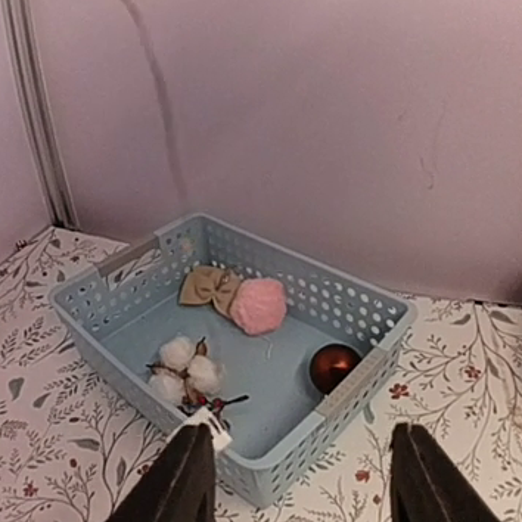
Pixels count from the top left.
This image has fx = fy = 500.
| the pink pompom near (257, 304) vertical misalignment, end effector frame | Down by 229 mm |
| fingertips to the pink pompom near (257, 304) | 411 mm |
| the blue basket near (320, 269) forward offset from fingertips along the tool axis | 342 mm |
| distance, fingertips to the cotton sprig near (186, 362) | 372 mm |
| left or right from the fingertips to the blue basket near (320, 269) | Right |
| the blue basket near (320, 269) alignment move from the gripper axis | Right by 18 mm, down by 187 mm |
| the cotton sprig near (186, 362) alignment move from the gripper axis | Left by 106 mm, down by 240 mm |
